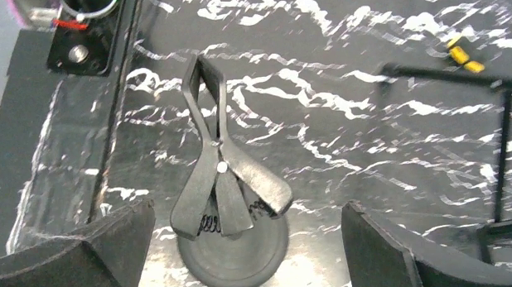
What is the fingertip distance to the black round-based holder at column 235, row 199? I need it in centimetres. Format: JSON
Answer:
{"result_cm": 0.6}
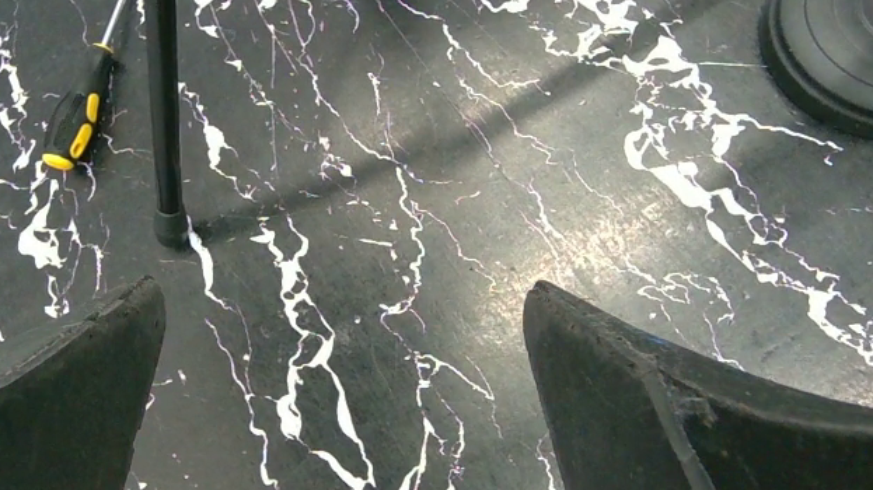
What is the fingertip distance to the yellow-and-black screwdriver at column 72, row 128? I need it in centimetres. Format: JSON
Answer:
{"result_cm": 28.1}
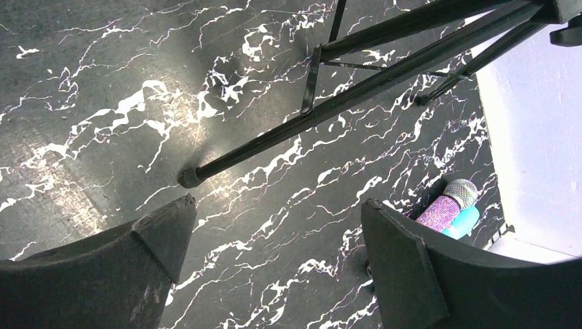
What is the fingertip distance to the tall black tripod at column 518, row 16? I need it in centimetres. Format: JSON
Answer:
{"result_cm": 15.9}
